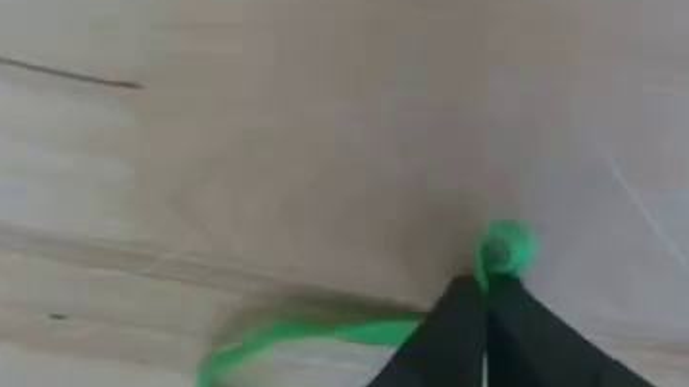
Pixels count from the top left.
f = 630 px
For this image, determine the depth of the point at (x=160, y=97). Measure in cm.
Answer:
8.2 cm
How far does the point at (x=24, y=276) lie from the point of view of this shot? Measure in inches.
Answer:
3.7 in
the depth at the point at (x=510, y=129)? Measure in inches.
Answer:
3.2 in
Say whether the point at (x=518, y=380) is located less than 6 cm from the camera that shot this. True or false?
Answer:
False
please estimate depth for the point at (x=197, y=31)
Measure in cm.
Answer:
7.9 cm
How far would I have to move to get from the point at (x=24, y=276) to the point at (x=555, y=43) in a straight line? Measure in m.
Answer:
0.080 m
